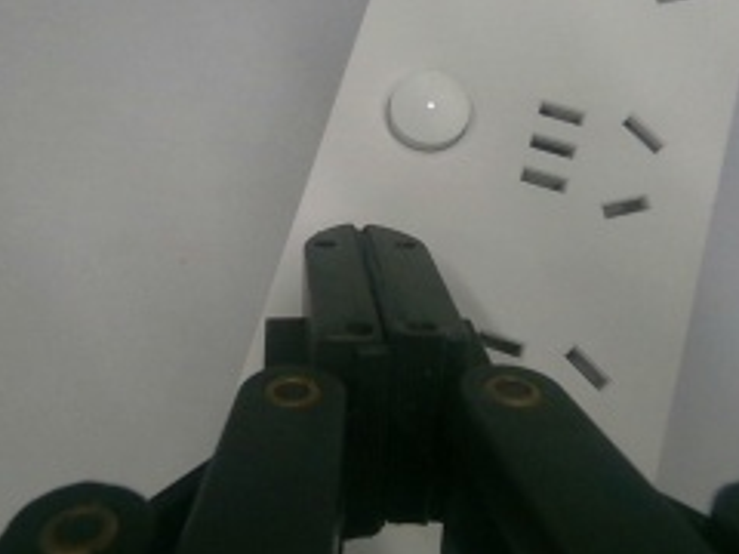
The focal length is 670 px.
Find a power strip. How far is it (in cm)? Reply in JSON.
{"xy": [524, 140], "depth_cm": 11.7}
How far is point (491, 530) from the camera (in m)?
0.062
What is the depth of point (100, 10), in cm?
16.2
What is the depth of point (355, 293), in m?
0.079
